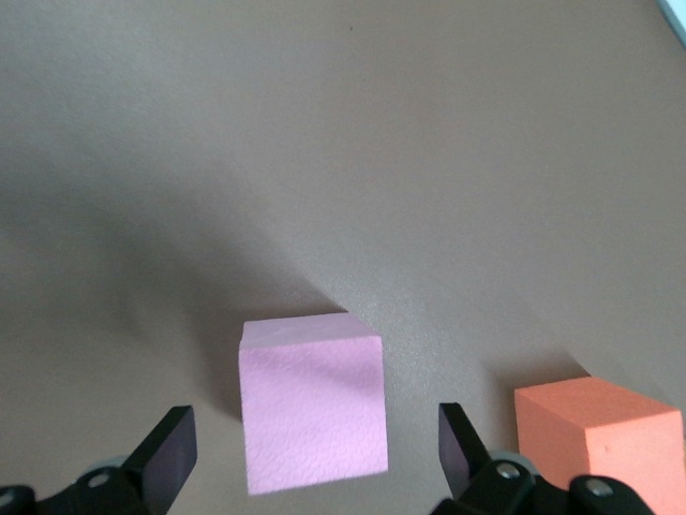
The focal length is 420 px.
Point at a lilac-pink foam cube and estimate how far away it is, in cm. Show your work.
Pixel: (311, 369)
Endpoints: (243, 407), (384, 397)
Apparent span = sqrt((384 - 243)^2 + (407 - 397)^2) = 141 px
Real span: about 5.7 cm
Depth = focal length * real span / apparent span = 420 * 5.7 / 141 = 17.0 cm
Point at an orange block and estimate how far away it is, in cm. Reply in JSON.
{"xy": [580, 426], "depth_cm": 20.9}
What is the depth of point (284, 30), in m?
0.225
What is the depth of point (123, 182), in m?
0.209
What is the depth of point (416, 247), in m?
0.244
